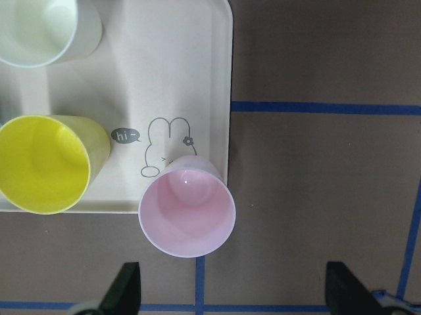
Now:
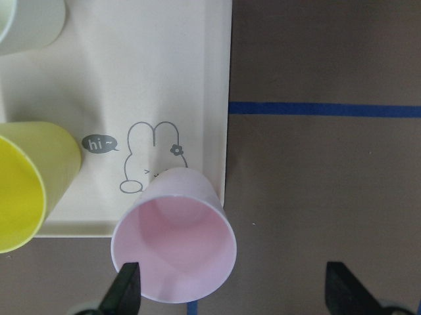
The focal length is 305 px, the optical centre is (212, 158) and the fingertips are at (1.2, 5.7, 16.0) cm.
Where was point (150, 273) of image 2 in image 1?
[167, 236]
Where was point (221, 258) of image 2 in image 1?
[223, 224]
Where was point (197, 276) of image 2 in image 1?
[204, 239]
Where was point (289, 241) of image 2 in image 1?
[283, 220]
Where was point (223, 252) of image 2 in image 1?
[225, 219]
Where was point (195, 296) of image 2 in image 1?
[202, 253]
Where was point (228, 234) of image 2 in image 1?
[229, 203]
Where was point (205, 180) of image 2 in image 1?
[211, 165]
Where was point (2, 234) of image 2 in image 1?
[51, 202]
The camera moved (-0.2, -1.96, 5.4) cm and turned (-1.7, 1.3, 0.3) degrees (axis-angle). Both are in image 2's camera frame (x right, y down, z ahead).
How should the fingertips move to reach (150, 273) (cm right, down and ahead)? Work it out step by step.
In image 1: (167, 236)
Lens distortion: small
Without the rotation = (167, 236) rotated by (1.7, -1.3, -0.3) degrees = (161, 227)
Shift in y = 227 - 273 = -46 px
Pixels from centre = 227 - 158 = 69 px
Depth = (focal length * move down - pixels from centre * move ahead) / shift = (305 * (-1.96) - 69 * 5.4) / (-46) = (-597.8 - 372.6) / (-46) = -970.4 / (-46) = 21.1 cm
Right of the camera = (x - centre x) * depth / focal length = (150 - 212) * 21.1 / 305 = -4.3 cm
Down from the camera = (y - centre y) * depth / focal length = (273 - 158) * 21.1 / 305 = 8.0 cm
From the fingertips = (right, down, depth) - fingertips = (-4.3, 8.0, 21.1) - (1.2, 5.7, 16.0) = (-5.5, 2.3, 5.1) cm
Between the fingers? no
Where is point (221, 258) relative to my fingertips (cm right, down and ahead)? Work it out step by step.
In image 1: (223, 224)
Lens distortion: small
Without the rotation = (223, 224) rotated by (1.7, -1.3, -0.3) degrees = (216, 215)
Shift in y = 215 - 258 = -43 px
Pixels from centre = 215 - 158 = 57 px
Depth = (focal length * move down - pixels from centre * move ahead) / shift = (305 * (-1.96) - 57 * 5.4) / (-43) = (-597.8 - 307.8) / (-43) = -905.6 / (-43) = 21.1 cm
Right of the camera = (x - centre x) * depth / focal length = (221 - 212) * 21.1 / 305 = 0.6 cm
Down from the camera = (y - centre y) * depth / focal length = (258 - 158) * 21.1 / 305 = 6.9 cm
From the fingertips = (right, down, depth) - fingertips = (0.6, 6.9, 21.1) - (1.2, 5.7, 16.0) = (-0.6, 1.2, 5.1) cm
Between the fingers? no
